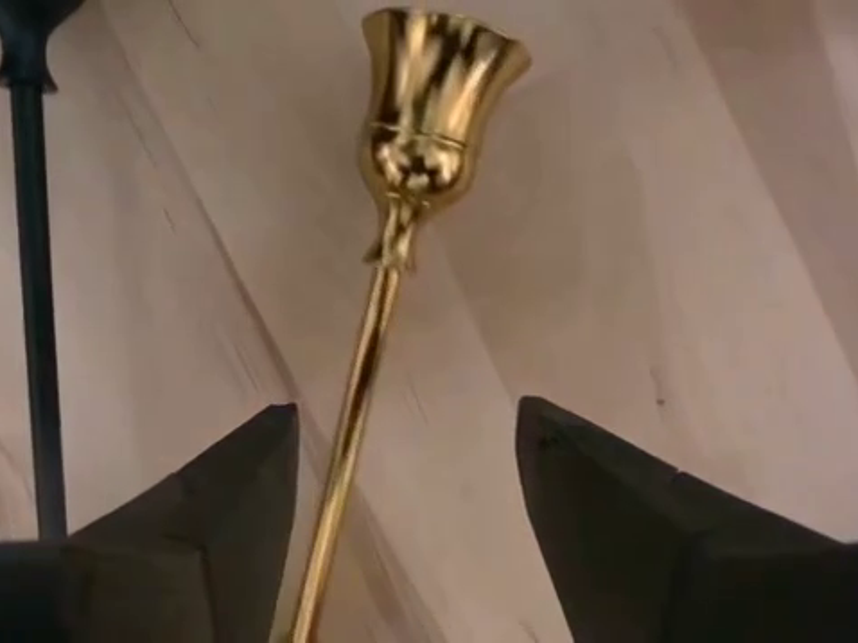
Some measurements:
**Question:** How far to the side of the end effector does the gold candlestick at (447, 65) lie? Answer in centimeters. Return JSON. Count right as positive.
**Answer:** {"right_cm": 0.6}

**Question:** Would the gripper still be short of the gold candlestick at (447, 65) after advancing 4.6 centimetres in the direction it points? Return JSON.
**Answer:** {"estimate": false}

